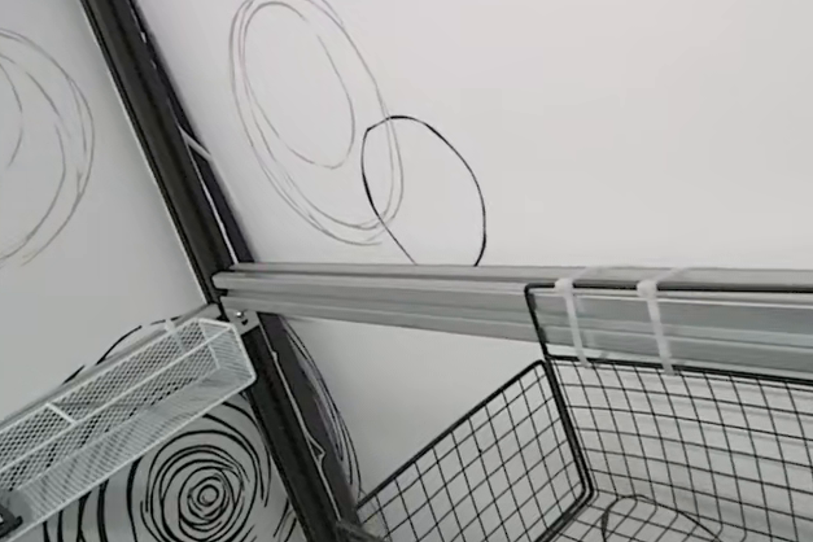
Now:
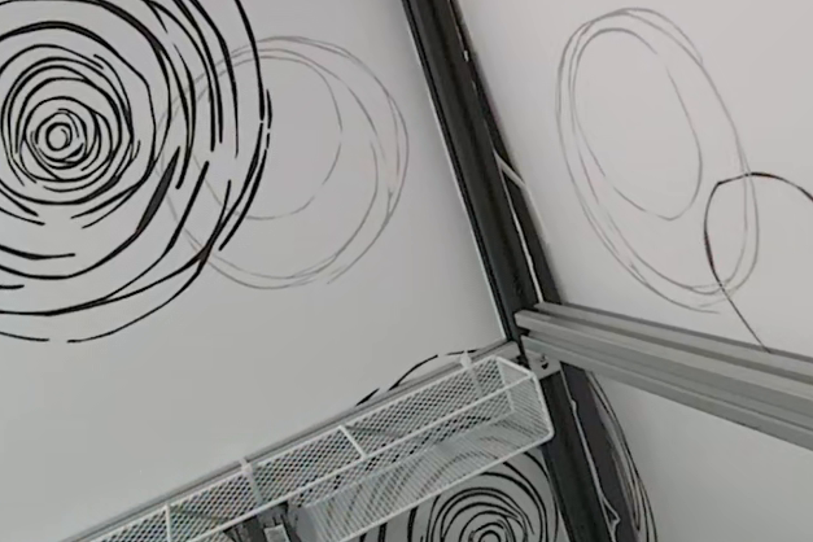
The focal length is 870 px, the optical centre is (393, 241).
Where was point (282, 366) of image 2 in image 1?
out of view
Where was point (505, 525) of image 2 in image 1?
[222, 478]
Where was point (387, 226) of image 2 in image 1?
[77, 205]
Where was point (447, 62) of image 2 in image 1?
[125, 44]
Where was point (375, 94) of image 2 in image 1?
[54, 76]
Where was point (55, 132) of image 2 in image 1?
out of view
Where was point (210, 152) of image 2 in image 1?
out of view
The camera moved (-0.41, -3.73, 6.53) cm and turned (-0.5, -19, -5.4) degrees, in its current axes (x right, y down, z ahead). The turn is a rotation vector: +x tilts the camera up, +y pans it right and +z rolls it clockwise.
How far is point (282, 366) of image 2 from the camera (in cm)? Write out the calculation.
In image 1: out of view, so can't triangulate
Depth by eye ≈ 72.5 cm
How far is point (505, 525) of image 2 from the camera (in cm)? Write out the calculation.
In image 1: (222, 478)
Lens distortion: small, but non-square pixels can throw off triangulation
Depth by eye ≈ 78.7 cm
